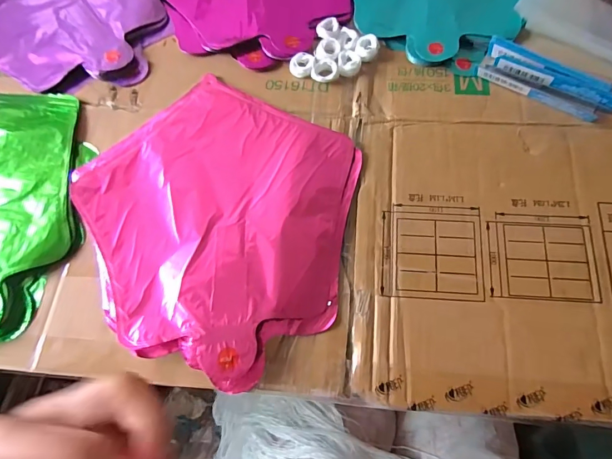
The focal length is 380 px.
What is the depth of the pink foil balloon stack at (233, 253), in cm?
33.1
